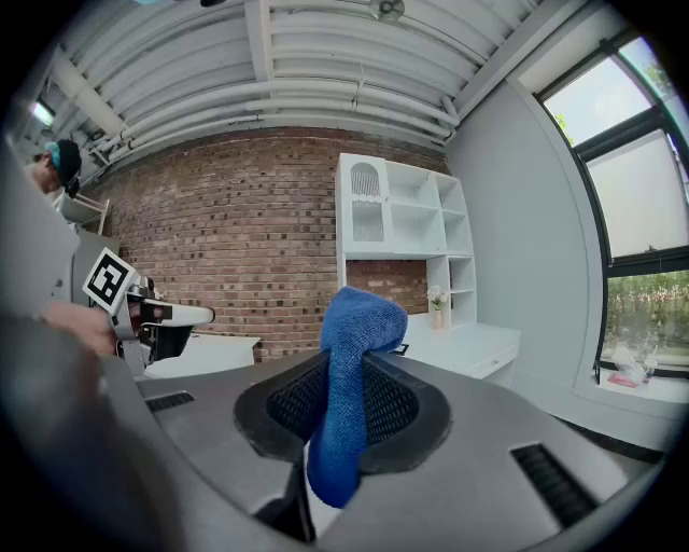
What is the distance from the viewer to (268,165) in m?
1.150

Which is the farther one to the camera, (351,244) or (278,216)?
(278,216)

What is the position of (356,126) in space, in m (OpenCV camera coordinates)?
(0.111, -1.426, 1.299)

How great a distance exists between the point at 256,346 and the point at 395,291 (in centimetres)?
113.1

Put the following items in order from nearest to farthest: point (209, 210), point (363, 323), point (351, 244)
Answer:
point (363, 323) → point (351, 244) → point (209, 210)

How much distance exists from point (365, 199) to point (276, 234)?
67.8 centimetres

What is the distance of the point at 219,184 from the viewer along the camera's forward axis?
1.062 meters

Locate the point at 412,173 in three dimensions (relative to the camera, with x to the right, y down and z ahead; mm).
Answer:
(503, -735, 1066)

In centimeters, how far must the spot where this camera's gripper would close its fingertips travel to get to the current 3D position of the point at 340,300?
3.6

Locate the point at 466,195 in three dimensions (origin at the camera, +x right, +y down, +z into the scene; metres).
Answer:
(1.173, -0.733, 1.289)

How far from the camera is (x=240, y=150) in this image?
1.113 m

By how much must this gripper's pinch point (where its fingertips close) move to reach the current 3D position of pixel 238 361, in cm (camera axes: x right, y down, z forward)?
(-55.0, 41.7, 59.1)

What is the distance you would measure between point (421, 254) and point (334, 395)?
42.33 inches

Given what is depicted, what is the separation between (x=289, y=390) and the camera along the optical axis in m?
0.060

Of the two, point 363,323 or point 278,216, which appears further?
point 278,216

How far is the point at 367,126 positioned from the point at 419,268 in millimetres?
1470

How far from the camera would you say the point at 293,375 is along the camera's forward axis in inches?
2.64

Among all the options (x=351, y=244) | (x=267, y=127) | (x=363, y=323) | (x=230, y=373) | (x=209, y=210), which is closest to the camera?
(x=230, y=373)

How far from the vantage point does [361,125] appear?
1.286 m

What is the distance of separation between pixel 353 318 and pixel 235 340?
1236 mm

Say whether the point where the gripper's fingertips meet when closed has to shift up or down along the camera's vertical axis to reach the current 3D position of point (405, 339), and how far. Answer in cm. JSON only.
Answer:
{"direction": "down", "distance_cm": 34.5}

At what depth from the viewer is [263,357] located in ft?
3.418

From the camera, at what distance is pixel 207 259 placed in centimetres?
101.7

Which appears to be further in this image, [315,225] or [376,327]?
[315,225]

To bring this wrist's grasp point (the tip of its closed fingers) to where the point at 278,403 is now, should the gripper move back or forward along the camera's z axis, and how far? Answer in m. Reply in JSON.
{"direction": "back", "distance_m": 0.053}

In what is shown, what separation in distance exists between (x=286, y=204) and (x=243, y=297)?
758 millimetres

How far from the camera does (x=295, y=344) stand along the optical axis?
1092 mm
